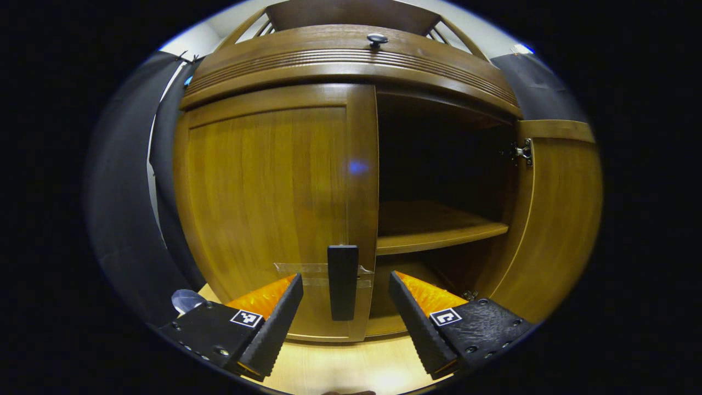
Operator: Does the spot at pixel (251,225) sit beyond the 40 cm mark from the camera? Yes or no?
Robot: no
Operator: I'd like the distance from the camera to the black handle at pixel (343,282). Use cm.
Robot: 17.3
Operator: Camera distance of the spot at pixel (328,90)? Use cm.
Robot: 15.3
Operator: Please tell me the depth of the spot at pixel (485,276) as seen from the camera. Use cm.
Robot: 26.4
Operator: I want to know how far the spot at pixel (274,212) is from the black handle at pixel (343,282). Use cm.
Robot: 11.7
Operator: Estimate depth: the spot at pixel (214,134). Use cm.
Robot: 14.5
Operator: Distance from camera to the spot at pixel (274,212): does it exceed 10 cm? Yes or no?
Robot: yes
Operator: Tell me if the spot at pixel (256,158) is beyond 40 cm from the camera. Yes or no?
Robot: no
